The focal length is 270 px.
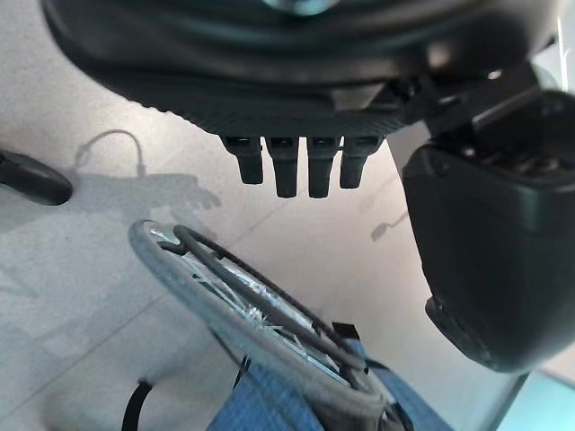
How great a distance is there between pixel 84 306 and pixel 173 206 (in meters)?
0.25

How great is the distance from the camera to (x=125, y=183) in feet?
1.73

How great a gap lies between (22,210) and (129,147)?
0.20 m

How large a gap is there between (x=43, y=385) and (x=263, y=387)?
50.2 cm

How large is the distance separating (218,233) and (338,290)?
40.5 cm

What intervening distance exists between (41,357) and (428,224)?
720 mm

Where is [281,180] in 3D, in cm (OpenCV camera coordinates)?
(-1.2, -2.6, 16.2)

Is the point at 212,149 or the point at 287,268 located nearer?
the point at 212,149

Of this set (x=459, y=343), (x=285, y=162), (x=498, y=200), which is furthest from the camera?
(x=285, y=162)

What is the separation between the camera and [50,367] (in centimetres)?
51.3

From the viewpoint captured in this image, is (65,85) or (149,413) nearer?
(65,85)

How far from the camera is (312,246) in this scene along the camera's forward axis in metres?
0.76

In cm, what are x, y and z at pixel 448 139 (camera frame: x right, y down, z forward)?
(3.1, -1.8, 5.9)

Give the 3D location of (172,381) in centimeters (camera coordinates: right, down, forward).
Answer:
(-29.5, 35.6, 62.5)

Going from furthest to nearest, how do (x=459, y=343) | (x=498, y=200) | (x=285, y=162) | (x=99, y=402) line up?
(x=99, y=402) > (x=285, y=162) > (x=459, y=343) > (x=498, y=200)

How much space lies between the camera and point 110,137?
1.666ft

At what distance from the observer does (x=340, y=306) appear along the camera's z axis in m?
0.84

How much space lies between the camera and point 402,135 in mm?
77

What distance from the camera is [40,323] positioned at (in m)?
0.50

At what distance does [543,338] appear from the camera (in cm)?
6.1

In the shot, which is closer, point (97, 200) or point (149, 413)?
point (97, 200)

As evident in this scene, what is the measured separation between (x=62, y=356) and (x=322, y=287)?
59.2 cm

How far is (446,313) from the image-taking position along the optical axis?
8.1cm
